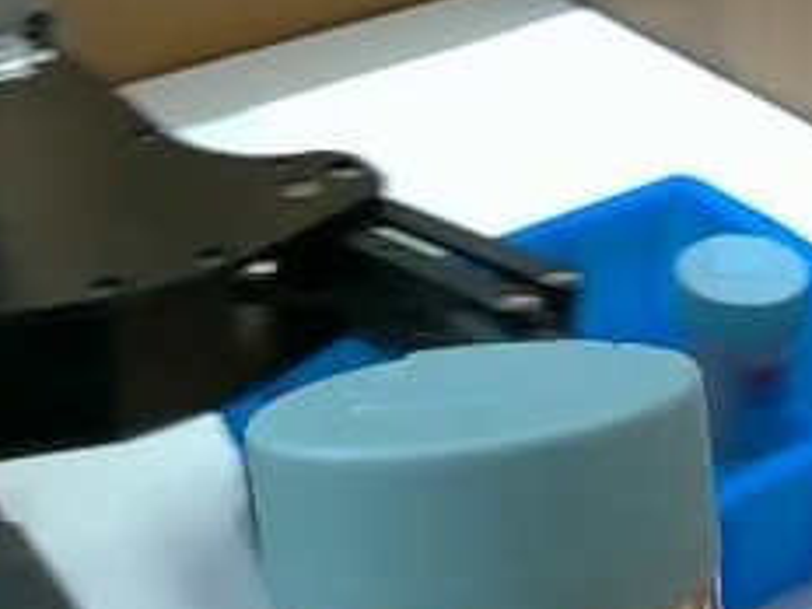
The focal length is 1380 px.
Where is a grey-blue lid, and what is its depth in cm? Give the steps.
Pixel: (495, 498)
Edges: (258, 525), (707, 472)
Apparent span = √((707 − 258)² + (525 − 472)²) = 452 px
True span ≈ 4.2 cm
Distance from the camera = focal length × true span ÷ apparent span = 1380 × 4.2 ÷ 452 = 12.8 cm
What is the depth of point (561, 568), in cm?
11.8
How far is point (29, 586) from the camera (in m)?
0.144
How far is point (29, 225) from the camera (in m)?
0.200
